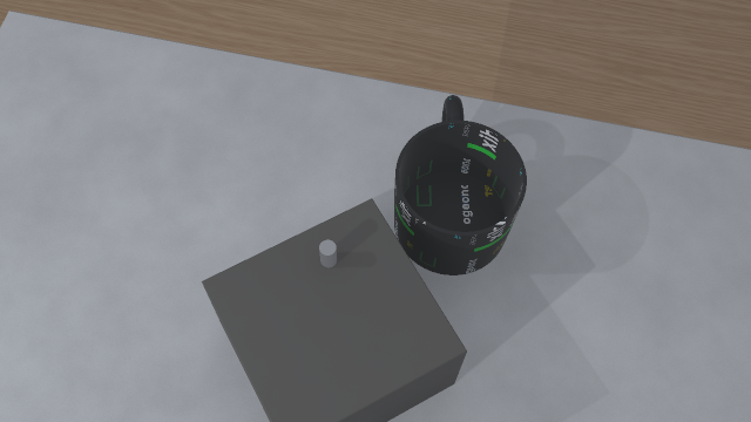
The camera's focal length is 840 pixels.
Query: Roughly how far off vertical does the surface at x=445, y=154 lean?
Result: 2°
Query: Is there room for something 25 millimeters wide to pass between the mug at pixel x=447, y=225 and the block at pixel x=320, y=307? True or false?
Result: false
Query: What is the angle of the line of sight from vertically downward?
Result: 26°
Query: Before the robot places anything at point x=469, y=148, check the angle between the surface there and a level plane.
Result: 89°
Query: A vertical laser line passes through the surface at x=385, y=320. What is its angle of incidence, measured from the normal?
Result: 0°
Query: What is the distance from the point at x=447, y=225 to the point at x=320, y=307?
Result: 115 millimeters
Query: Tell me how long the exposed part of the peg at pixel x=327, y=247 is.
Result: 16 millimeters
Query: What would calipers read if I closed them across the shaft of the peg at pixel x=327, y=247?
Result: 8 millimeters
